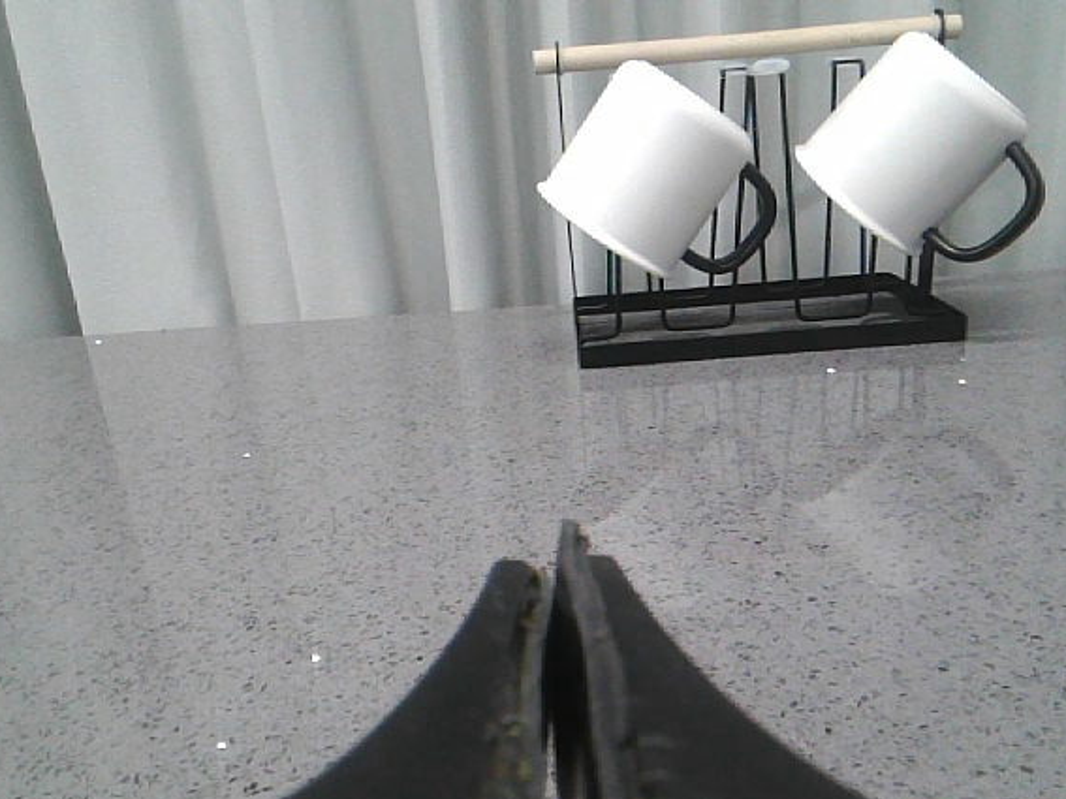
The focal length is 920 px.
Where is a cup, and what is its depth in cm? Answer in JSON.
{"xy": [920, 132], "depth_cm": 47.7}
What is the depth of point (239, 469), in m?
0.446
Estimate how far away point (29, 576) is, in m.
0.358
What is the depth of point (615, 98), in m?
0.490
